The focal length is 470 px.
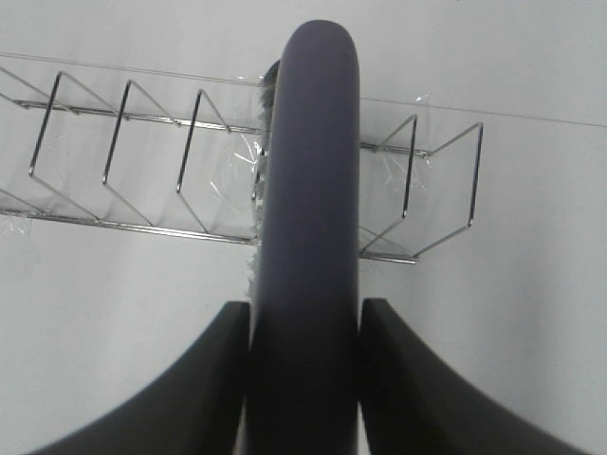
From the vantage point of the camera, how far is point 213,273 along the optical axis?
335 mm

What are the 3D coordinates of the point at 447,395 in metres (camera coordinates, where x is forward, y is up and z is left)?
(0.076, -0.029, -0.023)

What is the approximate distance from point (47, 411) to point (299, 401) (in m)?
0.284

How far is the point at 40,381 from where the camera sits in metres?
0.317

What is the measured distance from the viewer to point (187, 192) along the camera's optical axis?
0.345 m

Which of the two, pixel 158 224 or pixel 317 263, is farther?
pixel 158 224

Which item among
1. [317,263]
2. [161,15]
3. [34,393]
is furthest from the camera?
[161,15]

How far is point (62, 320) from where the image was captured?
0.324 m

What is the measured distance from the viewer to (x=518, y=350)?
1.095 ft

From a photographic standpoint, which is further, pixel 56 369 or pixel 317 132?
pixel 56 369

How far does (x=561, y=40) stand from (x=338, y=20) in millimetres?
177

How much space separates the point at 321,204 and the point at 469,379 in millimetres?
266

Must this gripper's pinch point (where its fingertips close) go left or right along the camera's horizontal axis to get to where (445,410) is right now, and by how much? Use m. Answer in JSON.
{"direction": "right", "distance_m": 0.021}

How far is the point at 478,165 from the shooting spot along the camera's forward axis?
0.357 meters

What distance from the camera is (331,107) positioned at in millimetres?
129

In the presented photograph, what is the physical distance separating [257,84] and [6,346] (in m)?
0.252

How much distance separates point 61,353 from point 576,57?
437mm

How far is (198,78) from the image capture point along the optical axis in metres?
0.360

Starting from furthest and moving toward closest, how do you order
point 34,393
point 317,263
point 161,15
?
point 161,15 → point 34,393 → point 317,263

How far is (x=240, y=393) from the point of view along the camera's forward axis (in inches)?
3.91

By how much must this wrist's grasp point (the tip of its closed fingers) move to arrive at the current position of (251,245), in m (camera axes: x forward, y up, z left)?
(0.219, 0.006, 0.038)

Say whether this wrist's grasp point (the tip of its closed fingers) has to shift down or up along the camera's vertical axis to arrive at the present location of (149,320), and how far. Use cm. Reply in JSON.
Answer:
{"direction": "down", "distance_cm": 4.4}

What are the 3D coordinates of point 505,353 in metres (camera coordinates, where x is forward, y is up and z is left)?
(0.333, -0.099, -0.141)

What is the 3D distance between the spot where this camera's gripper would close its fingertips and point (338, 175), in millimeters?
41

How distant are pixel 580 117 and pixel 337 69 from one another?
307 mm

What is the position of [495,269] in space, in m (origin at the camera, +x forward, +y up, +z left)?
(0.343, -0.042, -0.138)

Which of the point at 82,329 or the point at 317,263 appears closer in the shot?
the point at 317,263
